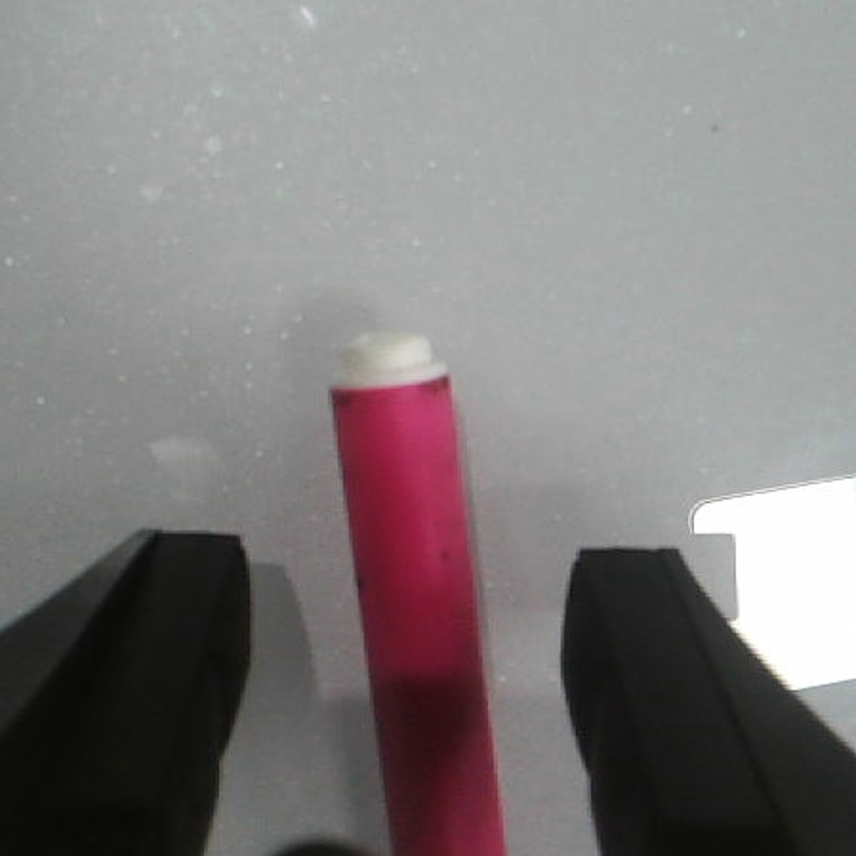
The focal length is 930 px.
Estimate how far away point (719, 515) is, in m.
0.134
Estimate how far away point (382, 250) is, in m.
0.129
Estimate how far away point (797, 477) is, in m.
0.134
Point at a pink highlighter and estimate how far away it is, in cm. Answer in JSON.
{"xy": [397, 443], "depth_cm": 11.5}
